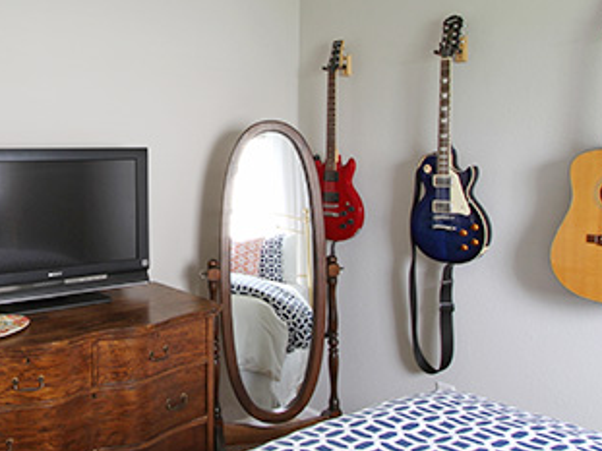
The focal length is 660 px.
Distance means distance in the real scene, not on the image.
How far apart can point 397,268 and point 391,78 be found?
85 cm

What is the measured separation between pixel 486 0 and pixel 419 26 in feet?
1.00

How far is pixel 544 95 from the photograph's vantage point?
2.61m

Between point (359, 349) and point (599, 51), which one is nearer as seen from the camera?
point (599, 51)

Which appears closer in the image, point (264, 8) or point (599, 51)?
point (599, 51)

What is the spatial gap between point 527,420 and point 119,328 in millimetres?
1226

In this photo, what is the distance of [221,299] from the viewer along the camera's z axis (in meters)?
2.94

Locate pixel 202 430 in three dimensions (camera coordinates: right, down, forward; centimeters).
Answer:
(-38, 78, 250)

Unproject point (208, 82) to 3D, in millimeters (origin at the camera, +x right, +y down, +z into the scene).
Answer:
(-440, -674, 3034)

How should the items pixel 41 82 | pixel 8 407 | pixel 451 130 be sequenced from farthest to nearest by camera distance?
pixel 451 130
pixel 41 82
pixel 8 407

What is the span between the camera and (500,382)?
2842mm

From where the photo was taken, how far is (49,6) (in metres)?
2.44

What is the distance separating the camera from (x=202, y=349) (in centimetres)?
248

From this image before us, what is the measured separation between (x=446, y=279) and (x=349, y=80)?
1.05 m

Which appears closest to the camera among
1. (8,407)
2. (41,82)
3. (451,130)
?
(8,407)

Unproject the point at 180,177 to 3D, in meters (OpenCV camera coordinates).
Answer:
(-0.56, -0.22, 2.98)

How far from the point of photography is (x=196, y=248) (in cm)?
308

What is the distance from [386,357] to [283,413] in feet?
1.78

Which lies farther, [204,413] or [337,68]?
[337,68]

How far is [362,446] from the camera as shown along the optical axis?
1.63 metres

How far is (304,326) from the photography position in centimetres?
315

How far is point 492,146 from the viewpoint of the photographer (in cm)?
277

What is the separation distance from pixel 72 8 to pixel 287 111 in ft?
4.16
